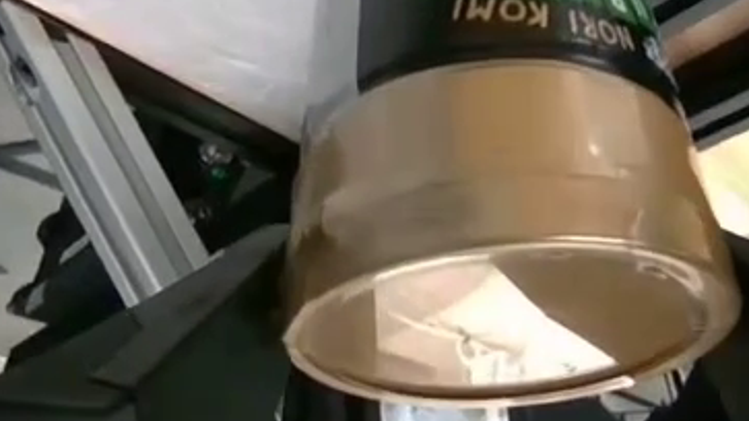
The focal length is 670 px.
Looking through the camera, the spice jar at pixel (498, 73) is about 8.3 cm away.
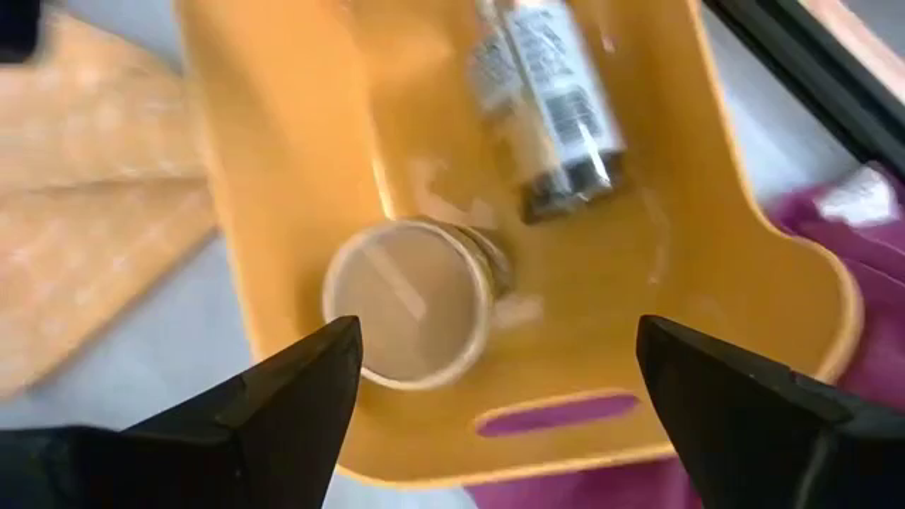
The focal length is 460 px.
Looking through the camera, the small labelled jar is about 19.0 cm away.
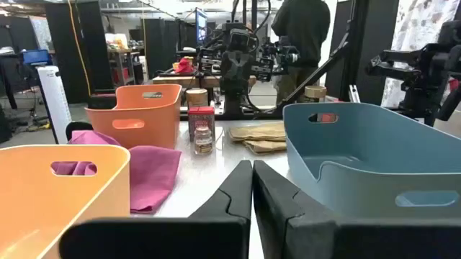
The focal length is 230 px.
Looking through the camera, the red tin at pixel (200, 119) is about 51.4 cm away.
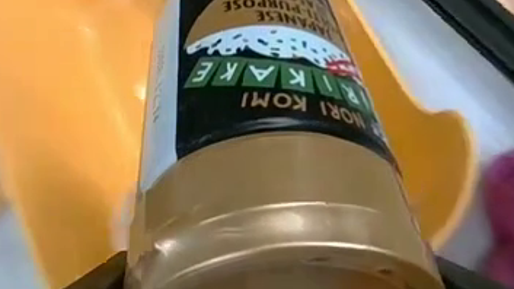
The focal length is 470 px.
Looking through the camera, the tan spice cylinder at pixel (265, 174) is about 7.7 cm away.
